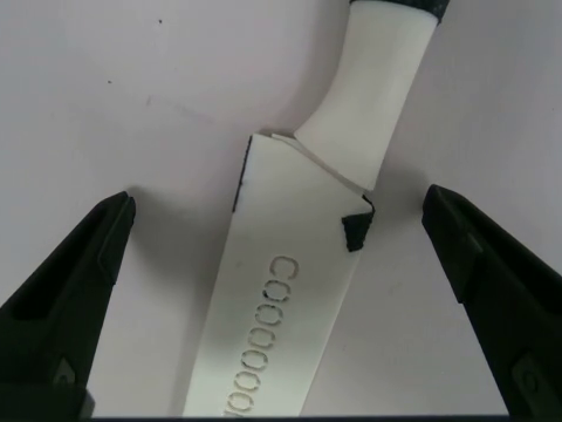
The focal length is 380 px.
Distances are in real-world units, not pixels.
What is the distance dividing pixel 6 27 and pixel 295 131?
8.7cm

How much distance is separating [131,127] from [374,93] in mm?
72

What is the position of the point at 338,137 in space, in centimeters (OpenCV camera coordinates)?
(1.6, -2.1, 11.1)

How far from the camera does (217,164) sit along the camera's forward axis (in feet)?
0.382

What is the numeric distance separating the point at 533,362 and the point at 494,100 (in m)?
0.074

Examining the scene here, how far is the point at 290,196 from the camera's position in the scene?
11.2 centimetres

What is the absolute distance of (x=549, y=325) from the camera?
0.243ft

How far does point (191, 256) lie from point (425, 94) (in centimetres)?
8.7

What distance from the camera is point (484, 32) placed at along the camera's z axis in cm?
11.1

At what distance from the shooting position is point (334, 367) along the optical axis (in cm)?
14.1

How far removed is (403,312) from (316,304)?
0.107ft

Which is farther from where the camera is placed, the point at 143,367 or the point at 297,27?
the point at 143,367

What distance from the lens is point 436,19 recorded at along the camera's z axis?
0.103 meters

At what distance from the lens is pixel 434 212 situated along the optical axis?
116mm

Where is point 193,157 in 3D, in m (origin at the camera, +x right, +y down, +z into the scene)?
(-0.027, -0.016, 0.116)

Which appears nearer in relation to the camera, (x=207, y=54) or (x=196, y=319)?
(x=207, y=54)

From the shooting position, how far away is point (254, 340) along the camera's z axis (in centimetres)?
12.5

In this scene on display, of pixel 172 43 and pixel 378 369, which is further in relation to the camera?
pixel 378 369

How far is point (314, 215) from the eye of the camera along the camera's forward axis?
115mm

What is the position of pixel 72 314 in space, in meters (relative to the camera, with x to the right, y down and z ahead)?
(-0.044, 0.022, 0.078)

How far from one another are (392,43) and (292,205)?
5.2 cm
